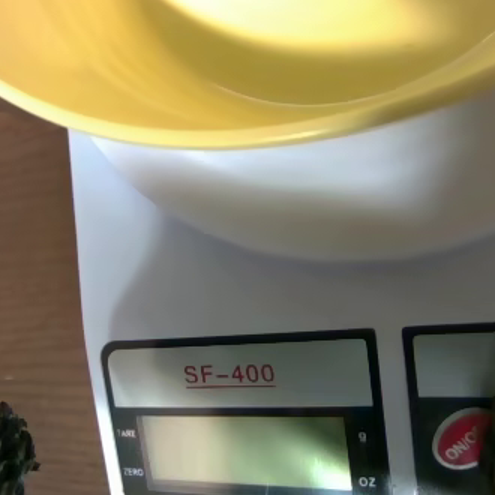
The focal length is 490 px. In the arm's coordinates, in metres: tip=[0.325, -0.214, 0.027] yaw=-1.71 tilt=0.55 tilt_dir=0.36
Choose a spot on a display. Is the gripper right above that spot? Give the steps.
Display: pixel (222, 462)
Going straight down, the gripper lands at: (272, 414)
Offset right in the image ≈ -0.012 m
Offset up in the image ≈ -0.013 m
Image right, in the arm's axes = (cos(yaw), sin(yaw)) = (cos(-1.71), sin(-1.71)) = (-0.139, -0.990)
Image up, in the arm's axes = (-sin(yaw), cos(yaw)) = (0.990, -0.139)
Move = offset right × image right + offset up × image up = -0.012 × (-0.139, -0.990) + (-0.013) × (0.990, -0.139) = (-0.011, 0.014) m
New position = tip + move = (0.325, -0.214) + (-0.011, 0.014) = (0.314, -0.200) m
Length of the move = √((-0.011)² + 0.014²) = 0.018 m
Lined up (within 0.02 m)? 0.018 < 0.02, so yes
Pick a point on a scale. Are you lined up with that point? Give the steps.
Scale: pixel (252, 294)
Going straight down, the gripper lands at: (272, 414)
Offset right in the image ≈ -0.004 m
Offset up in the image ≈ 0.028 m
Image right, in the arm's axes = (cos(yaw), sin(yaw)) = (cos(-1.71), sin(-1.71)) = (-0.139, -0.990)
Image up, in the arm's axes = (-sin(yaw), cos(yaw)) = (0.990, -0.139)
Move = offset right × image right + offset up × image up = -0.004 × (-0.139, -0.990) + 0.028 × (0.990, -0.139) = (0.028, 0.000) m
New position = tip + move = (0.325, -0.214) + (0.028, 0.000) = (0.353, -0.214) m
Length of the move = √(0.028² + 0.000²) = 0.028 m
Lined up (within 0.02 m)? 0.028 ≥ 0.02, so no
